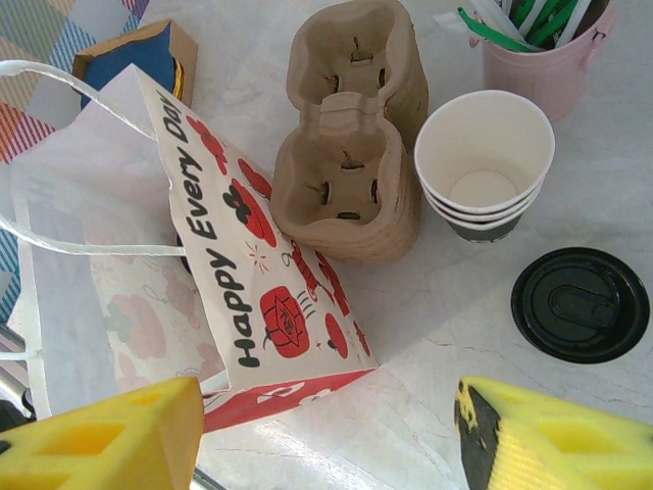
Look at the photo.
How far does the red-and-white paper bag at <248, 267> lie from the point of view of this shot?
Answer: 0.234 m.
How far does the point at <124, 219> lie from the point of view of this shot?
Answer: 0.348 m.
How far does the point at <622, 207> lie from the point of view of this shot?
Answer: 0.355 m.
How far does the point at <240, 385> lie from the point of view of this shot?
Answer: 0.177 m.
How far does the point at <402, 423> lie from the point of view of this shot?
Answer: 0.385 m.
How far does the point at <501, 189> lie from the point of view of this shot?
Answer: 0.360 m.
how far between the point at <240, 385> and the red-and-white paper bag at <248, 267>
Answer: 0.076 m.
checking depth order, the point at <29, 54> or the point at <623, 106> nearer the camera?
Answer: The point at <623, 106>.
